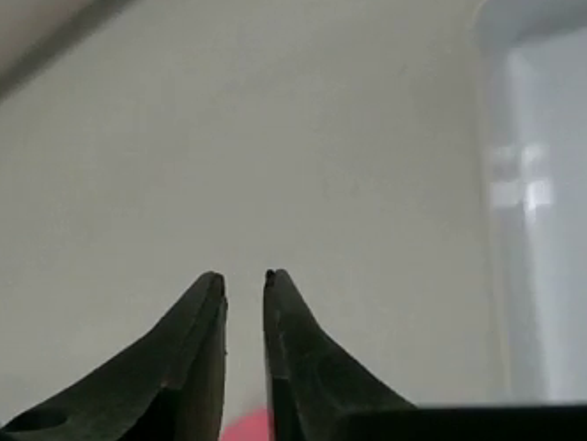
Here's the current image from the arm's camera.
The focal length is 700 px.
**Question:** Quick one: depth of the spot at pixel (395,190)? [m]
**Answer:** That's 0.366 metres.

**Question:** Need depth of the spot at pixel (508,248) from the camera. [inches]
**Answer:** Estimated at 12.8 inches.

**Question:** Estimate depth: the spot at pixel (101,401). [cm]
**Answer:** That's 8.0 centimetres.

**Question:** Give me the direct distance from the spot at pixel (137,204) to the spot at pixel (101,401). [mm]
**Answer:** roughly 425 millimetres

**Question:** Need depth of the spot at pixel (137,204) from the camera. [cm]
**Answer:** Estimated at 49.5 centimetres.

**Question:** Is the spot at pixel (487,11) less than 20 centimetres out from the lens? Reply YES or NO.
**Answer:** NO

